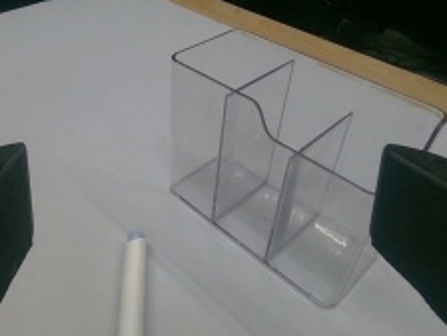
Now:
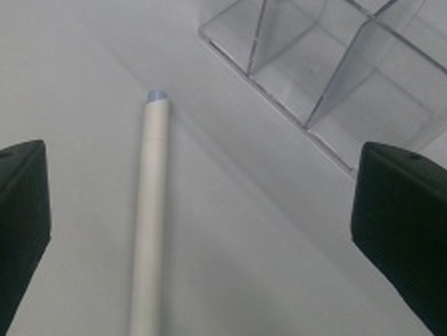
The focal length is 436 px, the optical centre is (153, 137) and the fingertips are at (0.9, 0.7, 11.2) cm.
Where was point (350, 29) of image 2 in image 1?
[283, 164]
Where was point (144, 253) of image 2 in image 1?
out of view
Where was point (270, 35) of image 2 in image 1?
[227, 187]
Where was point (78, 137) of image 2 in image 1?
[64, 273]
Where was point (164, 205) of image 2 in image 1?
[143, 327]
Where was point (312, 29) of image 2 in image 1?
[262, 186]
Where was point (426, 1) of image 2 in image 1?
[339, 154]
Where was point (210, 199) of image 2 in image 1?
[186, 325]
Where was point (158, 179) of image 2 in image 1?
[138, 303]
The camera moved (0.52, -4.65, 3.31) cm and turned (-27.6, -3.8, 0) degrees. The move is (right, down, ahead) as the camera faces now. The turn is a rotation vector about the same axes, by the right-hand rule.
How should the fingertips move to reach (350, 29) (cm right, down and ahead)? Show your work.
Same point in image 1: (283, 164)
Lens distortion: small
Without the rotation = (283, 164) rotated by (27.6, 3.8, 0) degrees = (330, -60)
Disparity in y = -60 - 29 = -89 px
Pixels from centre = -60 - 137 = -197 px
Depth = (focal length × move down - pixels from centre × move ahead) / disparity = (436 × (-4.65) - (-197) × 3.31) / (-89) = (-2027.4 - (-652.07)) / (-89) = -1375.33 / (-89) = 15.5 cm
Right of the camera = (x - centre x) × depth / focal length = (350 - 153) × 15.5 / 436 = 7.0 cm
Down from the camera = (y - centre y) × depth / focal length = (29 - 137) × 15.5 / 436 = -3.8 cm
Offset = (right, down, depth) - fingertips = (7.0, -3.8, 15.5) - (0.9, 0.7, 11.2) = (6.1, -4.5, 4.3) cm
Would closing now pinch that exact spot? no
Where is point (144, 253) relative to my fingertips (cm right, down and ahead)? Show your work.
Same point in image 1: out of view, so can't triangulate
Estimated depth ≈ 19.0 cm
Right of the camera = (x - centre x) × depth / focal length = (144 - 153) × 19.0 / 436 = -0.4 cm
Down from the camera = (y - centre y) × depth / focal length = (253 - 137) × 19.0 / 436 = 5.1 cm
Offset = (right, down, depth) - fingertips = (-0.4, 5.1, 19.0) - (0.9, 0.7, 11.2) = (-1.3, 4.4, 7.8) cm
Would closing now pinch that exact spot? no
